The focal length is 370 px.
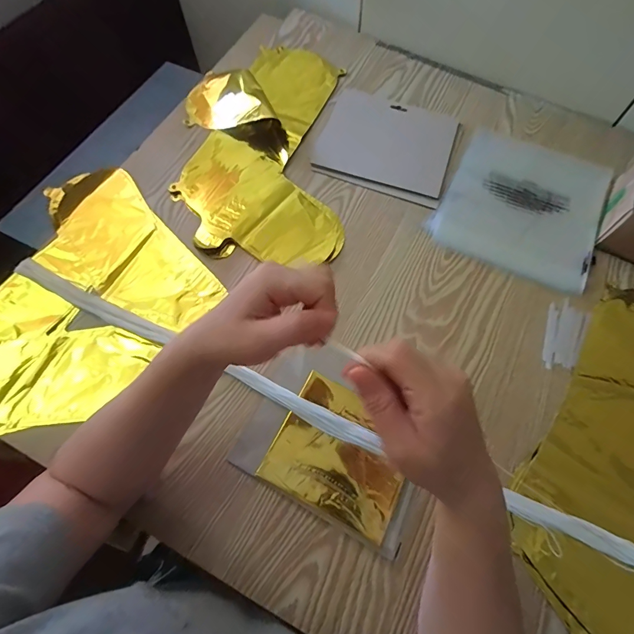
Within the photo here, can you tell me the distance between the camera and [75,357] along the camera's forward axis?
0.45 m

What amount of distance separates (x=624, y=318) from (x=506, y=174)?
10.13 inches

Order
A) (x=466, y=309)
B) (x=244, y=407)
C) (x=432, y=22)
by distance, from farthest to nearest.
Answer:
1. (x=432, y=22)
2. (x=466, y=309)
3. (x=244, y=407)

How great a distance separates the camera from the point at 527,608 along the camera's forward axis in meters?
0.35

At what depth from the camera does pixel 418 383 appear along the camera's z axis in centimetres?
19.6

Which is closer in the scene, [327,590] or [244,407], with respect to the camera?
[327,590]

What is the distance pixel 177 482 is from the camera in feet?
1.29

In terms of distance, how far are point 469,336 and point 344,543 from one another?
0.27 meters

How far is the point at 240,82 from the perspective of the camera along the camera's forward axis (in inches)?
23.98

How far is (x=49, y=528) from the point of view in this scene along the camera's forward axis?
0.896ft

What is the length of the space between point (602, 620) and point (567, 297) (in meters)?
0.34

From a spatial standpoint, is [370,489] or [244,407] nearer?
[370,489]

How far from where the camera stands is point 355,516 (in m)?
0.38

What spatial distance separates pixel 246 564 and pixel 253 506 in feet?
0.17

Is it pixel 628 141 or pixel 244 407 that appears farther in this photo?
pixel 628 141

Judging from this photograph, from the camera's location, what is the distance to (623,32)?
0.54 meters

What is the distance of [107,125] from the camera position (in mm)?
623

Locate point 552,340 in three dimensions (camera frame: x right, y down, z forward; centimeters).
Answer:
(28.9, 2.8, 44.7)

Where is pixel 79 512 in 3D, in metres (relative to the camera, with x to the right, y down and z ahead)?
(-0.182, 0.151, 0.296)

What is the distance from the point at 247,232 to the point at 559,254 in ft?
1.37

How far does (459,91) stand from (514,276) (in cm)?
36.2

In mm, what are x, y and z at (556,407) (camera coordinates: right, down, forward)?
(274, 103, 417)

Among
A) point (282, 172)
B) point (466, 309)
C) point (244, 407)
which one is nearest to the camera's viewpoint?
point (244, 407)
